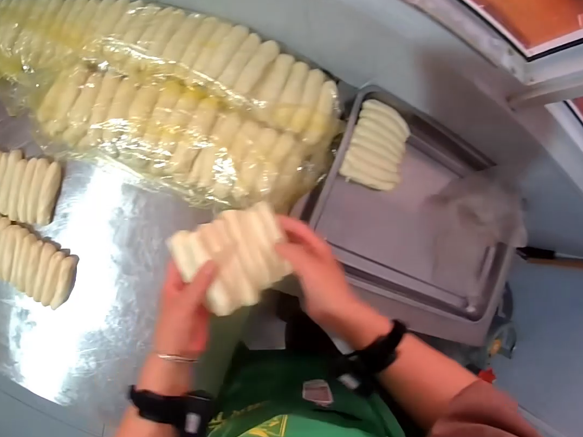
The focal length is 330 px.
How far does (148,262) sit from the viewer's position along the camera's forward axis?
520 millimetres

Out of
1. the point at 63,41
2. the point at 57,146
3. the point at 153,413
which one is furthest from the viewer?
the point at 57,146

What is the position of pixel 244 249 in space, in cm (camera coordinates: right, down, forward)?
(-5.8, 3.9, 41.3)

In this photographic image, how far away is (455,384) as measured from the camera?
328 millimetres

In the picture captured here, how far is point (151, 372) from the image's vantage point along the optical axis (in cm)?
33.1

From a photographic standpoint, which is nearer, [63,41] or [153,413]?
[153,413]

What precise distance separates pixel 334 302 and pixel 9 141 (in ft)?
1.99

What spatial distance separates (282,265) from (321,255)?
0.07 metres

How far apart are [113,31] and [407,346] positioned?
0.61 m

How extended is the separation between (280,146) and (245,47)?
0.17m

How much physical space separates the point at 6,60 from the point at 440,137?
2.772ft

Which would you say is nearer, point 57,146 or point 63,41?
point 63,41

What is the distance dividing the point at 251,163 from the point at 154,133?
0.15 metres

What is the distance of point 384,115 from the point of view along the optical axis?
57.3 centimetres

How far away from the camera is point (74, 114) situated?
415mm

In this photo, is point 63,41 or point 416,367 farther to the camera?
point 63,41

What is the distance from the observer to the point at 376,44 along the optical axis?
0.44 meters

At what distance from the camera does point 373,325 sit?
1.217 ft

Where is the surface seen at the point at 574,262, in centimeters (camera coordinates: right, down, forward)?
(126.6, 18.5, 107.3)

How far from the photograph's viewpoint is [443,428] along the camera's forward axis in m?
0.27

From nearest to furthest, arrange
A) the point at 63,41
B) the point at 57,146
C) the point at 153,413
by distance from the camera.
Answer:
1. the point at 153,413
2. the point at 63,41
3. the point at 57,146

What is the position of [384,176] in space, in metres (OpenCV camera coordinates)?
(0.166, -0.075, 0.575)

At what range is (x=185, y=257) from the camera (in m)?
0.38
